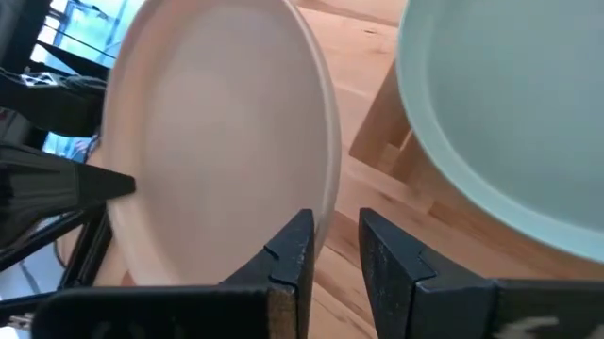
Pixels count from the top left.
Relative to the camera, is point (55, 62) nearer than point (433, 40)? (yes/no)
no
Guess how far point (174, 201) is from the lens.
about 20.3 cm
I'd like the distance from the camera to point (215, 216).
about 18.0 cm
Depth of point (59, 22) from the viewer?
about 281.7 cm
